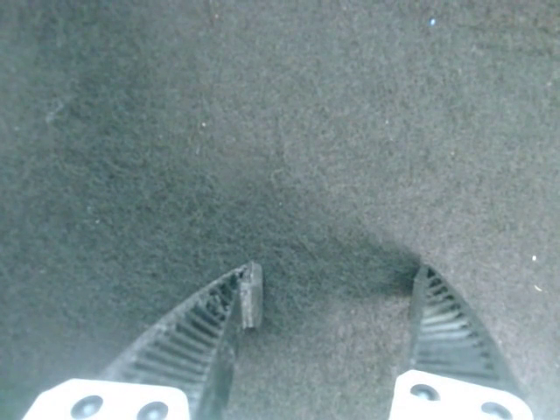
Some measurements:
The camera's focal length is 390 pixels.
Straight-line distance, pixel (521, 82) to pixel (536, 374)?
A: 101 millimeters
B: 413 millimeters
C: 162 millimeters
D: 259 millimeters
Answer:
A
Let me know the depth of pixel (159, 70).
A: 141 millimeters
B: 71 millimeters
C: 279 millimeters
Answer:
A
How far away does pixel (384, 385) sit from the point where this was shot?
A: 87 millimeters
B: 147 millimeters
C: 51 millimeters
Answer:
B
I'd like the distance from the camera to pixel (230, 245).
A: 75 millimeters
B: 39 millimeters
C: 20 millimeters
D: 145 millimeters
Answer:
D
What's the depth to pixel (536, 374)?
A: 80 millimeters
B: 140 millimeters
Answer:
B
From where this photo was taken, how far away is pixel (384, 152)?
A: 140 millimeters
B: 98 millimeters
C: 285 millimeters
D: 200 millimeters
Answer:
A
